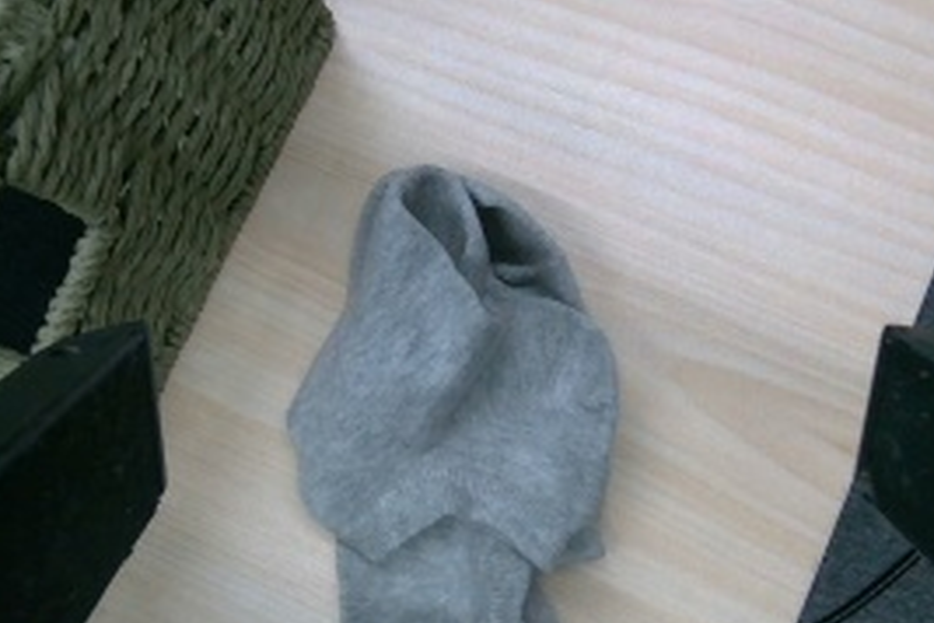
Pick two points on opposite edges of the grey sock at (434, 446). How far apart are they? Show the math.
Actual size ~ 9.0 cm
Edges: (292, 429), (605, 467)
Size in pixels = sqrt((605 - 292)**2 + (467 - 429)**2) = 315 px
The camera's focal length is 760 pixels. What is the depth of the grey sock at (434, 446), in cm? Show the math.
Depth = focal length * actual size / size in pixels = 760 * 9.0 / 315 = 21.7 cm
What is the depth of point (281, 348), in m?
0.231
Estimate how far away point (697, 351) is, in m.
0.221
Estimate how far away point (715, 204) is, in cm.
22.5
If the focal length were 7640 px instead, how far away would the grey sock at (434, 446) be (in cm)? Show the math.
Depth = focal length * actual size / size in pixels = 7640 * 9.0 / 315 = 218.3 cm
